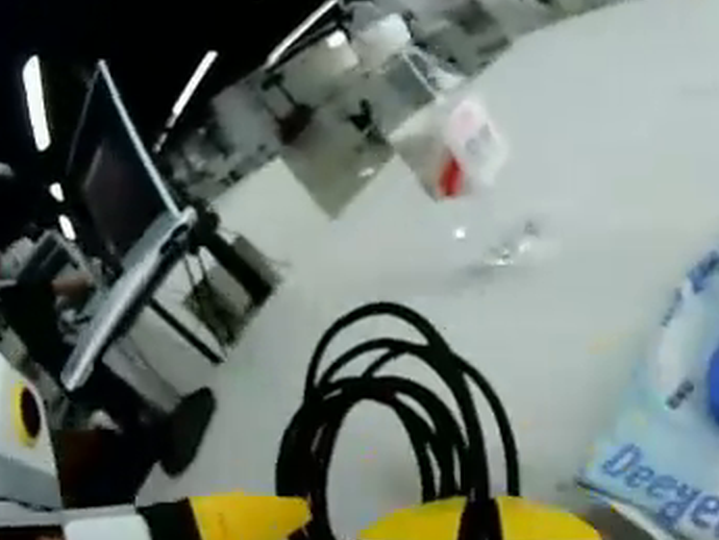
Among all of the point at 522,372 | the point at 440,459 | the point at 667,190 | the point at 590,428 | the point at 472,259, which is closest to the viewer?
the point at 440,459

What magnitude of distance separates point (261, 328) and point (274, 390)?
0.444 ft

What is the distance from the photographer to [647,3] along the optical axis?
61.0cm

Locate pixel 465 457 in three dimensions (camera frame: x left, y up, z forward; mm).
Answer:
(-32, -61, 130)

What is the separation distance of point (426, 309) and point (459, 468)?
18.1 centimetres

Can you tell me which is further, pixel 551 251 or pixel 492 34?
pixel 492 34

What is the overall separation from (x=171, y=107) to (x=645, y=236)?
591.1cm

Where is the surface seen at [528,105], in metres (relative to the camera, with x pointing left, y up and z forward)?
(-0.203, 0.214, 0.505)

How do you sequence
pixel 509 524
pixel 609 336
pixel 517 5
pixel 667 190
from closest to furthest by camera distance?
pixel 509 524 < pixel 609 336 < pixel 667 190 < pixel 517 5

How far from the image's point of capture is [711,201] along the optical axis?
7.82 inches

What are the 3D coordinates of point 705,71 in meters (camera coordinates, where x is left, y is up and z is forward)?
(-0.325, 0.212, 0.308)

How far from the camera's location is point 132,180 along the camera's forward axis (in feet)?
1.753

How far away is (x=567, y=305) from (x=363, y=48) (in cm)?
18.5

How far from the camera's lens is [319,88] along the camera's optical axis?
5.459 m

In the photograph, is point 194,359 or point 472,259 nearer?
point 472,259

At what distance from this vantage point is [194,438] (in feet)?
1.305

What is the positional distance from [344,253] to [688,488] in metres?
0.427

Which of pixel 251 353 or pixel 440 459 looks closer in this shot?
pixel 440 459

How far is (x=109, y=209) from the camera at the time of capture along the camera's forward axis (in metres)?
0.658

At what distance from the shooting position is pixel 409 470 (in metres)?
0.213

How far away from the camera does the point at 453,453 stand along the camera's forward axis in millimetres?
138

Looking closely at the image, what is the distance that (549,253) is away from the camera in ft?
0.871

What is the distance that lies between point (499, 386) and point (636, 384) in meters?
0.080
